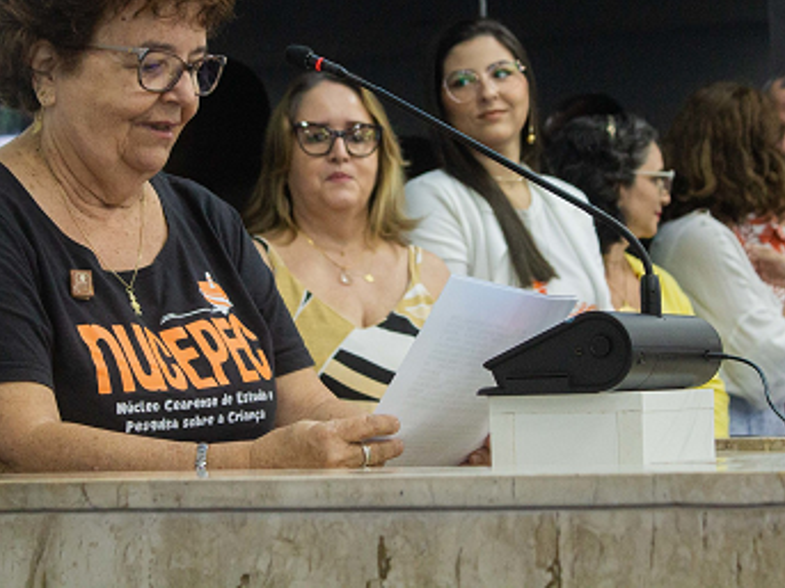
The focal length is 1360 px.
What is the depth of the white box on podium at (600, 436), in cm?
134.0
